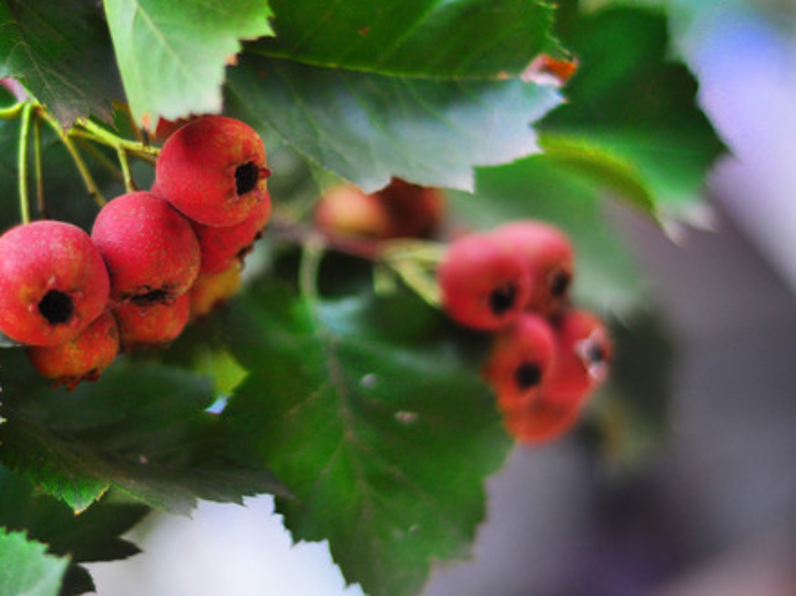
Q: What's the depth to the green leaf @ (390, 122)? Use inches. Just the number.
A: 8.0
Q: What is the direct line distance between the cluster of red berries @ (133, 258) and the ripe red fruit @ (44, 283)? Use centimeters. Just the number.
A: 1.2
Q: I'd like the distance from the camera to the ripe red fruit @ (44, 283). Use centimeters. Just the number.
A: 17.4
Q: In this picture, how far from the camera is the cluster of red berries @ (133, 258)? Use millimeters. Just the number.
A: 180
